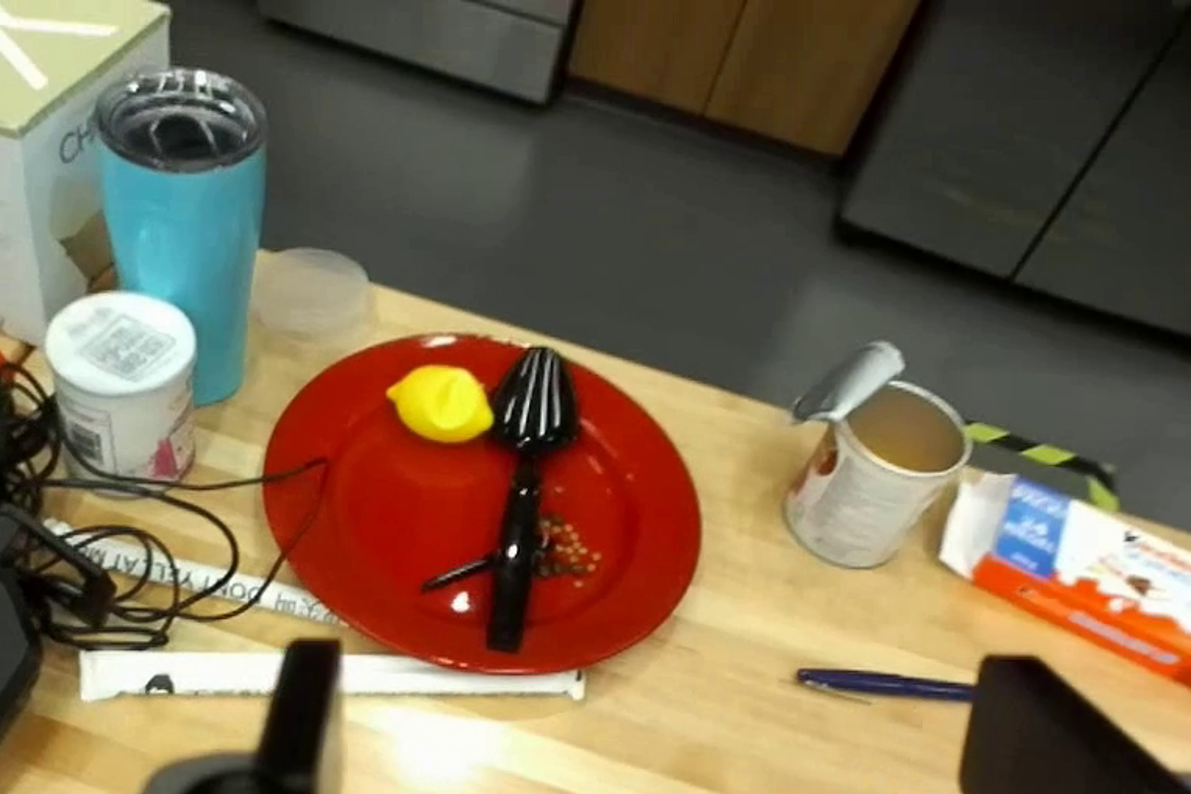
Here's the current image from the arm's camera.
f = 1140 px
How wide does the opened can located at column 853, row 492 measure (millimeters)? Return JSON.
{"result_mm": 116}
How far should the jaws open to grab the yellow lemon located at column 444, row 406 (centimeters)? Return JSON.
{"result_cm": 6.0}
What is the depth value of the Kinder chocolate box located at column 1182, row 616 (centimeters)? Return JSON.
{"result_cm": 69.2}
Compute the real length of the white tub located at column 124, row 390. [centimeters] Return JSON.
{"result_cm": 10.0}
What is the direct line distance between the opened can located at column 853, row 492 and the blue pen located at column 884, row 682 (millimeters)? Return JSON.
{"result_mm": 112}
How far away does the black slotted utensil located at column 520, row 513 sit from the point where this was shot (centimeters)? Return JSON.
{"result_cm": 67.8}
